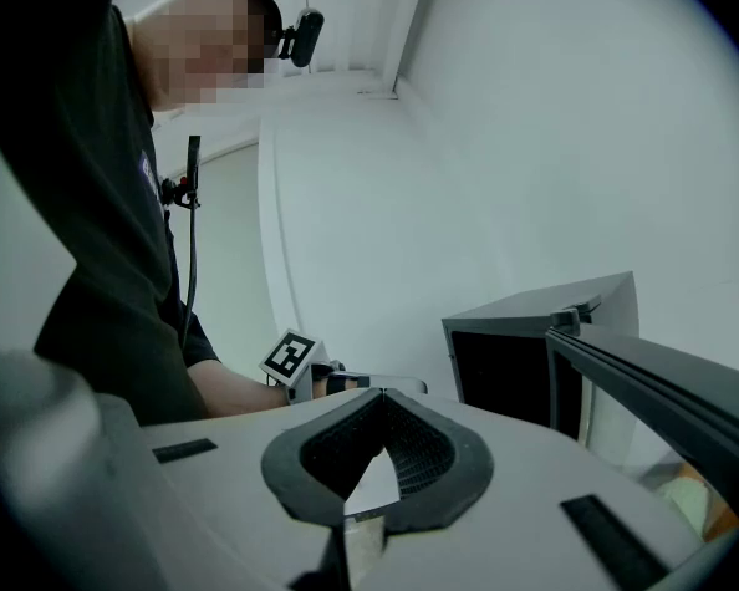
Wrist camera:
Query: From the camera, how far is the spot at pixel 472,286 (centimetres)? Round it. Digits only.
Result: 86
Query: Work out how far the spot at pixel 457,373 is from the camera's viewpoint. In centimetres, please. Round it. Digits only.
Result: 46
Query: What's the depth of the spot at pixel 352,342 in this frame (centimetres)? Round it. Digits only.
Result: 79
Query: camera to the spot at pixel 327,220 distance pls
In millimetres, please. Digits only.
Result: 859
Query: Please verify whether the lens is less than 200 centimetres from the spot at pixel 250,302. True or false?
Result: true
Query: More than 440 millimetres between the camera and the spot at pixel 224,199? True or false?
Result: true
